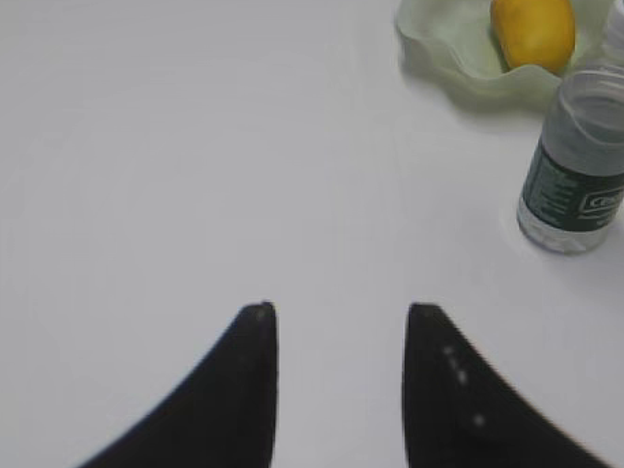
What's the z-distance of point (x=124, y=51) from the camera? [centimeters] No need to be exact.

I'd estimate 56cm.

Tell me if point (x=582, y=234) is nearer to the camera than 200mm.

No.

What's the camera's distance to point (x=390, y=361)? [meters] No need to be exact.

0.38m, roughly.

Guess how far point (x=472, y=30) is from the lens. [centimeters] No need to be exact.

58cm or so.

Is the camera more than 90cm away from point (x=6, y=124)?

No.

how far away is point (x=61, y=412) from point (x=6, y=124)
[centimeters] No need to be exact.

Just about 24cm.

